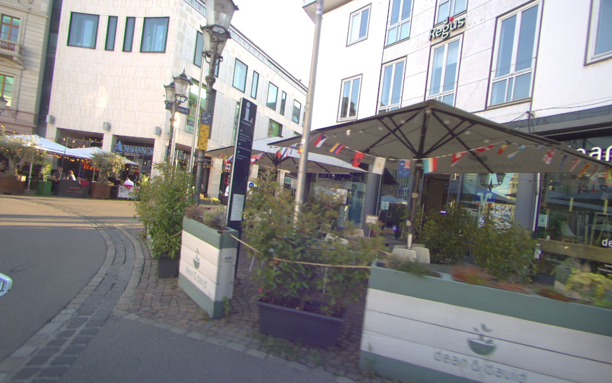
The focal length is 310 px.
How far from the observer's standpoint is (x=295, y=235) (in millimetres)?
3500

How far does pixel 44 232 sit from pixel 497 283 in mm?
9468

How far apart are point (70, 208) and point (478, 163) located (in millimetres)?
13898

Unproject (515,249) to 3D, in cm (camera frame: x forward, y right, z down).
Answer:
(490, 325, 74)

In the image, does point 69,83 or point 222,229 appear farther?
point 69,83

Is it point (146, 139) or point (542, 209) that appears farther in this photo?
point (146, 139)

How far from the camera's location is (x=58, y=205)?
495 inches

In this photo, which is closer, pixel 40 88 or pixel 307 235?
pixel 307 235

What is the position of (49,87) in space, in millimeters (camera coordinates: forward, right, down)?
(24039, -19719, -8235)

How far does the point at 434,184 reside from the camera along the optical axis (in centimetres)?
1725

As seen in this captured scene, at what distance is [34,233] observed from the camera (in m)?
7.02

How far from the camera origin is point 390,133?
6.54 m

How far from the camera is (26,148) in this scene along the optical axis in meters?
14.8

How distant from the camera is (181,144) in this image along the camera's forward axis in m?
24.1

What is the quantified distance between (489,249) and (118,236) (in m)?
8.43

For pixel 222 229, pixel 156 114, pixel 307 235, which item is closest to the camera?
pixel 307 235

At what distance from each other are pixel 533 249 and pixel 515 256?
1.40ft

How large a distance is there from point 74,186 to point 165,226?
632 inches

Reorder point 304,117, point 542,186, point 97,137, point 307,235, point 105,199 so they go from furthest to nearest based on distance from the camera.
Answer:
point 97,137
point 105,199
point 542,186
point 304,117
point 307,235

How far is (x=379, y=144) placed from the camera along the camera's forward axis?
7.05 m

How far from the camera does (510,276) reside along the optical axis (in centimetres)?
518

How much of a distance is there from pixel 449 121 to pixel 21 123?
97.9 ft

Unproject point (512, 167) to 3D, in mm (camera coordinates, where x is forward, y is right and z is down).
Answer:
(6272, 4085, -626)
